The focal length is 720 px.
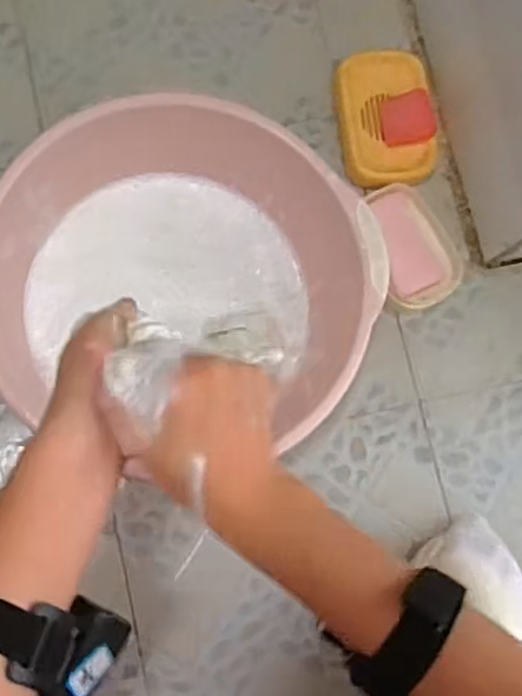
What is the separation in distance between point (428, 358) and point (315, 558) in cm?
38.6

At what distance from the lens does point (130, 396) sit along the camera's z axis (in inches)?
14.13

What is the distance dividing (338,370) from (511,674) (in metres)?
0.276

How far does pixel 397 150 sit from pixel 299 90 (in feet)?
0.373

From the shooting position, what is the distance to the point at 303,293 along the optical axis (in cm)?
65.8

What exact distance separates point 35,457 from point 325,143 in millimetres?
482

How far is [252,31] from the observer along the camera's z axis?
0.733m

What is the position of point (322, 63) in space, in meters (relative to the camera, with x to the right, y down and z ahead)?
(0.058, -0.282, 0.737)

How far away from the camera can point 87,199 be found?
628mm

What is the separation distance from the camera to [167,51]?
28.39 inches

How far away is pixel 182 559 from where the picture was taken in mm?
630

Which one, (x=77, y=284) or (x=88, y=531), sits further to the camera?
(x=77, y=284)

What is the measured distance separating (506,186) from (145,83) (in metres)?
0.352

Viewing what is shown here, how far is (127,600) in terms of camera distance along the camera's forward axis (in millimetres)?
614

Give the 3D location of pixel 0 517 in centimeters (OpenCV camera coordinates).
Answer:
(-12.6, 8.2, 33.7)

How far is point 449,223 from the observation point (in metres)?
0.721

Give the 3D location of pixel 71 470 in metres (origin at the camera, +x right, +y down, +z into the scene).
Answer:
(-0.097, 0.062, 0.357)

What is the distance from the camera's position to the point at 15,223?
1.856 feet

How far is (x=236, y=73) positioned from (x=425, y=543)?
0.481 m
